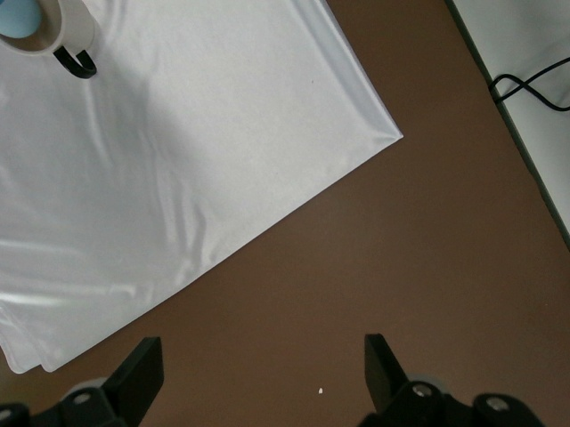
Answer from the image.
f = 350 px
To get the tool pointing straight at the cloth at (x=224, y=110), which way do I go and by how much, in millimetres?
79 to the left and 174 up
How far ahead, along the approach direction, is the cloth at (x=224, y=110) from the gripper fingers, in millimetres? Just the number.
377
